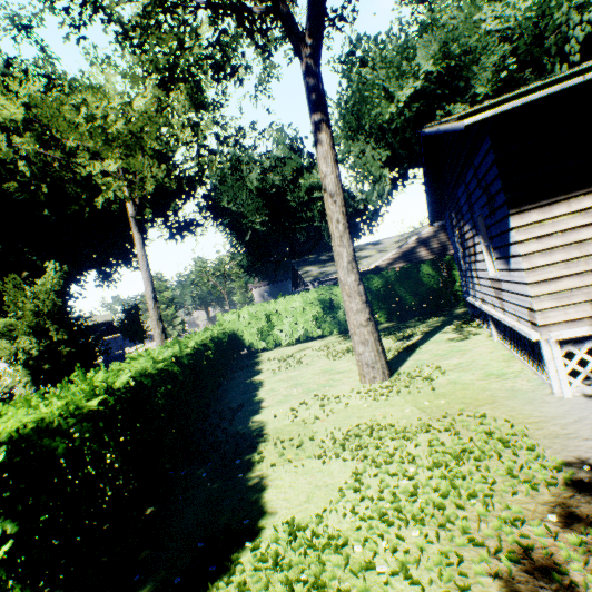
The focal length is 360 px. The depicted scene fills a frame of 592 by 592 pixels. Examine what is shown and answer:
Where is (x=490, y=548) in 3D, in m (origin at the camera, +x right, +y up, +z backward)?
(1.75, -2.28, -3.25)

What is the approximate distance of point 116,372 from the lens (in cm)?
509

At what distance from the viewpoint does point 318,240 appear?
55009 millimetres

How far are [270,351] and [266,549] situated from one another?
17.6 metres

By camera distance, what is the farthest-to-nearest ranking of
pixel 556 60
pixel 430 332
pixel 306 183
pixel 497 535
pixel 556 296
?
pixel 306 183 → pixel 556 60 → pixel 430 332 → pixel 556 296 → pixel 497 535

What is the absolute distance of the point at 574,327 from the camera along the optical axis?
5772 millimetres

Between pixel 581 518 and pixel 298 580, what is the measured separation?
269 centimetres

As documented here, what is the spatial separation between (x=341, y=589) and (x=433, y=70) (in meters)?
26.8

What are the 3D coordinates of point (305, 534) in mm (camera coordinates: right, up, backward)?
(100, -2648, -3936)

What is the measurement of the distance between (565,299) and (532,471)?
117 inches

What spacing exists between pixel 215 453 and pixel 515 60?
29212 mm

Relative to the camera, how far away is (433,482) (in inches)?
175

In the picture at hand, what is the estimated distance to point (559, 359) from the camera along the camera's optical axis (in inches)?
231

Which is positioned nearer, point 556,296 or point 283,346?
point 556,296

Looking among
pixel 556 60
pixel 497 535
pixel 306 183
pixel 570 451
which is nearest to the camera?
pixel 497 535

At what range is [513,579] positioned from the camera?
2.89 meters

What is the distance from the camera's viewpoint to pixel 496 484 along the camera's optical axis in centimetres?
411

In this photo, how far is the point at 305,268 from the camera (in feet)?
88.4

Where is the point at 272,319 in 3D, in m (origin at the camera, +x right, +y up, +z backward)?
(-1.46, -1.44, -21.32)

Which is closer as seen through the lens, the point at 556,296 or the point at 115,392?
the point at 115,392

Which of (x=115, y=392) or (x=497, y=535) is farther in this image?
(x=115, y=392)

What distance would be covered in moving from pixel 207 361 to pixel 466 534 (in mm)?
9781

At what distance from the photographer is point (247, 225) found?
151ft
